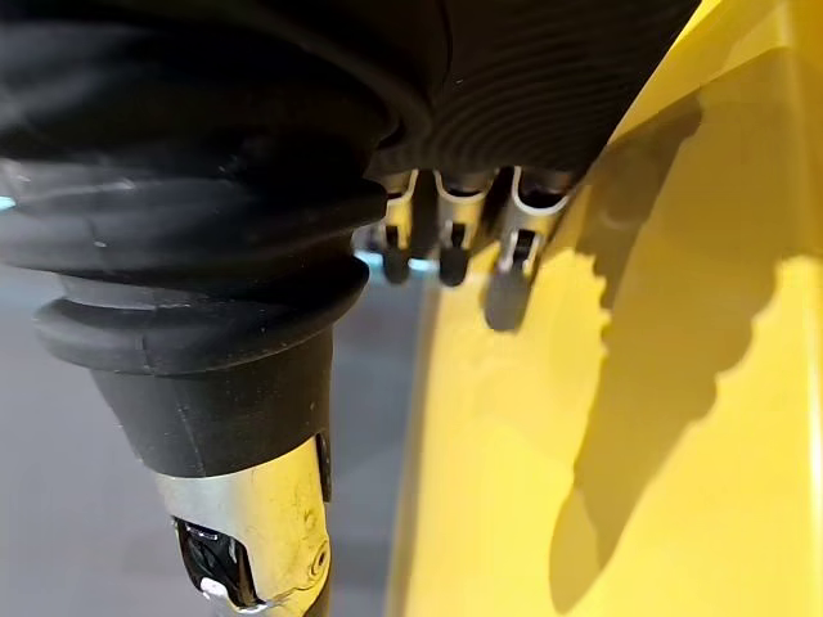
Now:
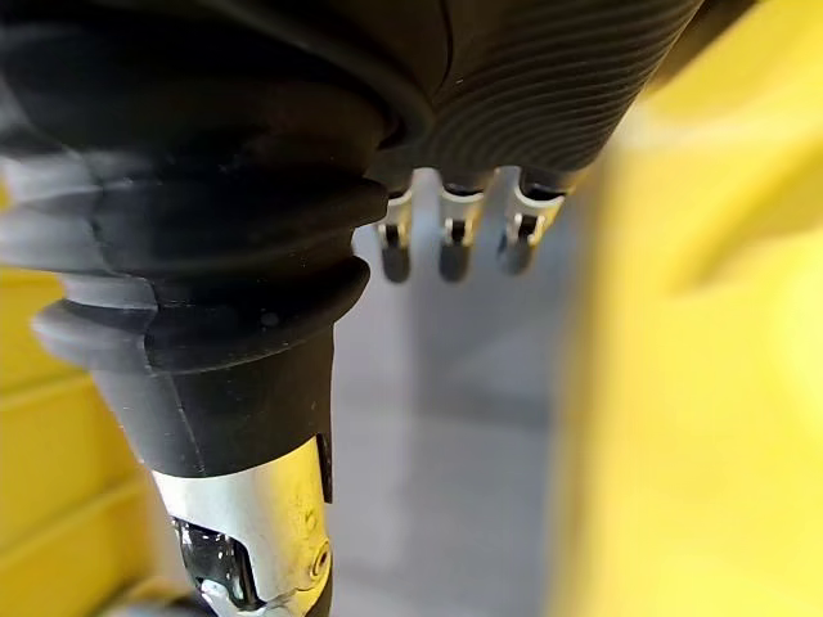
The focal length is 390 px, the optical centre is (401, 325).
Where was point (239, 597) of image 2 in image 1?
on the gripper
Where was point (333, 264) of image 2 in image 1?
on the gripper
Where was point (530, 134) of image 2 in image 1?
on the gripper
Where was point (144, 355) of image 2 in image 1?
on the gripper
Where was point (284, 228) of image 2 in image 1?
on the gripper
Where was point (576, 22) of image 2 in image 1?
on the gripper
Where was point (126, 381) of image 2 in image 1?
on the gripper
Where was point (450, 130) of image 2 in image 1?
on the gripper
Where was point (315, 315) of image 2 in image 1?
on the gripper
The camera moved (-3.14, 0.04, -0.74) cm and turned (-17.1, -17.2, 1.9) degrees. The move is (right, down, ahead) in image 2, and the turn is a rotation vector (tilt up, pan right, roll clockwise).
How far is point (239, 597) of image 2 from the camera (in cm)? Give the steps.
Same point in image 1: it moves with the camera, so can't triangulate
Depth ≈ 7.6 cm
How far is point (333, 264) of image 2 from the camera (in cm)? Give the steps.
Same point in image 1: it moves with the camera, so can't triangulate
Depth ≈ 6.9 cm
